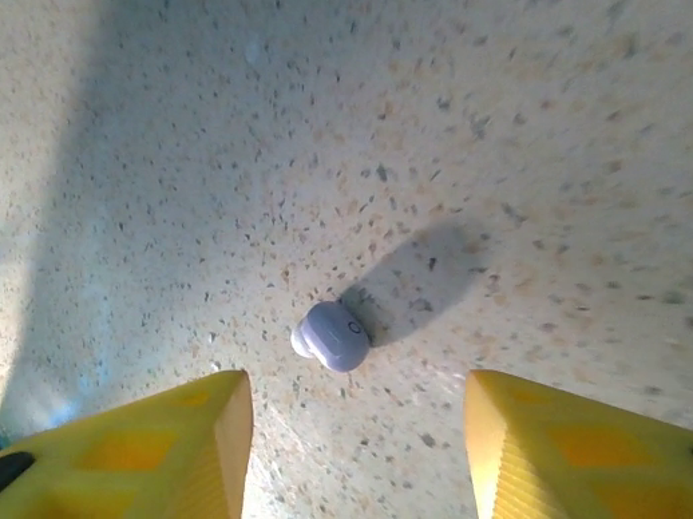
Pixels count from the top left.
[request] How far away from the viewer does the loose lavender earbud seen at (337, 336) sit? Reply in plain English.
[reply] 0.15 m from the camera.
[request] Would a ruler show the loose lavender earbud seen at (337, 336) as wider than 0.009 m?
[reply] yes
